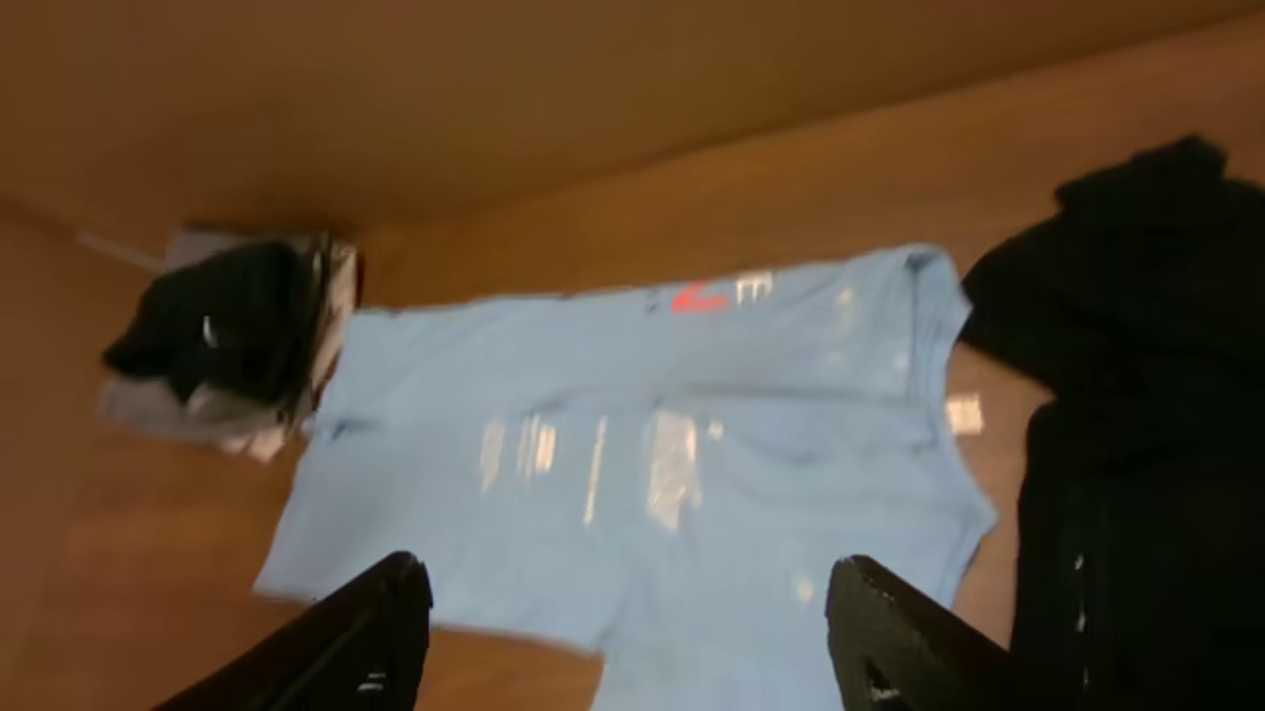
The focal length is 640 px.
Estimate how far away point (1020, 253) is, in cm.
53.5
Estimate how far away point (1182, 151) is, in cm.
50.8
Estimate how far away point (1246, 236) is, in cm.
46.6
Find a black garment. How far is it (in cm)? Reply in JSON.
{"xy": [222, 332], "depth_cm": 73.7}
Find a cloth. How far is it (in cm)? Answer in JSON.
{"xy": [629, 453], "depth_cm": 61.0}
